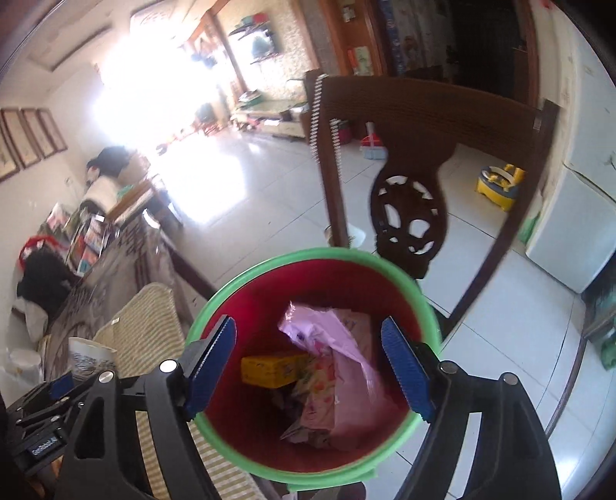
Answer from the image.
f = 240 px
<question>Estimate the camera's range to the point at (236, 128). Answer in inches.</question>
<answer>147.7 in</answer>
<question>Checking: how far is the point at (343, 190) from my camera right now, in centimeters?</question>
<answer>166.9 cm</answer>
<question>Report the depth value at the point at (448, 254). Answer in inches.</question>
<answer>43.5 in</answer>
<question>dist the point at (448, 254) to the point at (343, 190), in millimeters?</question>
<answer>885 mm</answer>
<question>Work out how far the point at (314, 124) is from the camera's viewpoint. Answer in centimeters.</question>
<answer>40.1 cm</answer>
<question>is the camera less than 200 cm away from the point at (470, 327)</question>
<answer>yes</answer>
